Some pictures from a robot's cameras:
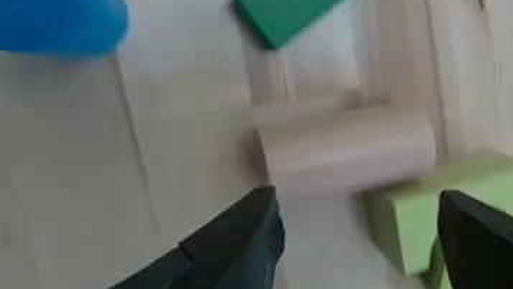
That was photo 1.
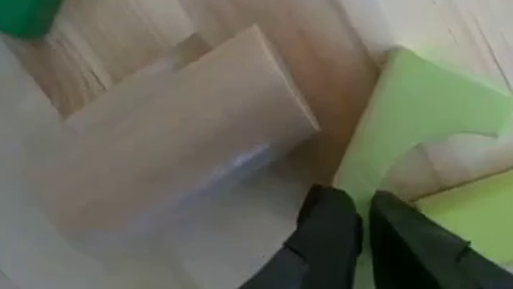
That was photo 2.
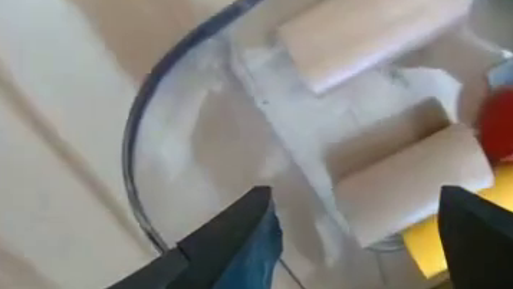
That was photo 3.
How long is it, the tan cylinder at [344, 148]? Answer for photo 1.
Around 6.0 cm long.
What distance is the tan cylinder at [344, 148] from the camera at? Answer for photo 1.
Around 16.1 cm.
